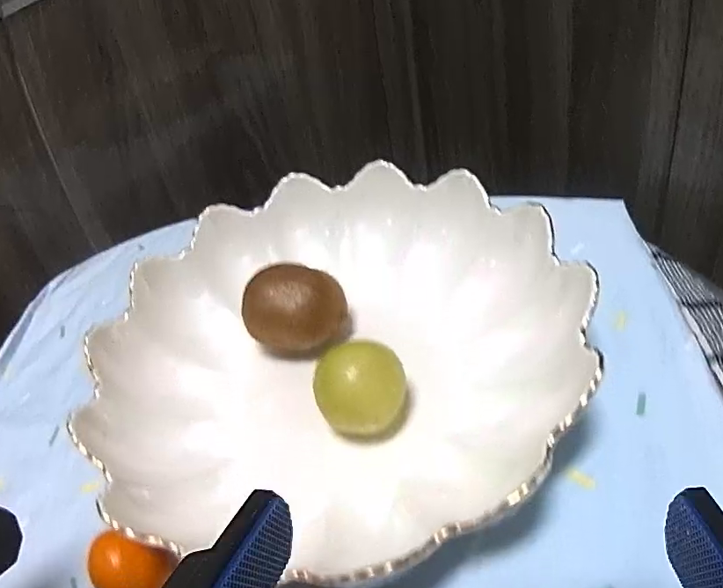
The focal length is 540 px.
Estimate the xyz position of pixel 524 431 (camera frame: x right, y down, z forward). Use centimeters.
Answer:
(7.5, 6.4, 23.9)

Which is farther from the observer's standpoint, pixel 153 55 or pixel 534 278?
pixel 153 55

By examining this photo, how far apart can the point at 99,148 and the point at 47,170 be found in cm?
6.2

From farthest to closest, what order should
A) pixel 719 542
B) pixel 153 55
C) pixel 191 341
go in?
pixel 153 55 > pixel 191 341 > pixel 719 542

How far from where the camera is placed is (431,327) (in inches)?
13.11

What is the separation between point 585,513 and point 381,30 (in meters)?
0.575

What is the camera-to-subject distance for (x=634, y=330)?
0.969 feet

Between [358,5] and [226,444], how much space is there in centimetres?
50.6

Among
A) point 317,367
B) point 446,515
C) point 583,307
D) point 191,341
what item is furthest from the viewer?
point 191,341

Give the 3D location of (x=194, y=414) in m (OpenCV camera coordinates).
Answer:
(-0.103, 0.070, 0.314)

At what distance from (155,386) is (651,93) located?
40.4 centimetres

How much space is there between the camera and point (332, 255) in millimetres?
378

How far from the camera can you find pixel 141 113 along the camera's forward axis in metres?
0.526

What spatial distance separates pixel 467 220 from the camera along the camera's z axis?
0.336 meters

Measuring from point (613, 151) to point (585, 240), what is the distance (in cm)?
11.2

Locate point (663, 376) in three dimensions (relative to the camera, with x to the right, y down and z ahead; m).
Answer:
(0.167, 0.044, 0.265)

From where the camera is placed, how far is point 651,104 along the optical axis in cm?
35.7

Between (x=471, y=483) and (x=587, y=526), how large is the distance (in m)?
0.059

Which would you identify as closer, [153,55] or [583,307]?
[583,307]

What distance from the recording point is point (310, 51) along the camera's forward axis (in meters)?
0.581

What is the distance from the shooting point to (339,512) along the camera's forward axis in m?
0.249

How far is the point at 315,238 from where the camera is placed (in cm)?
37.9
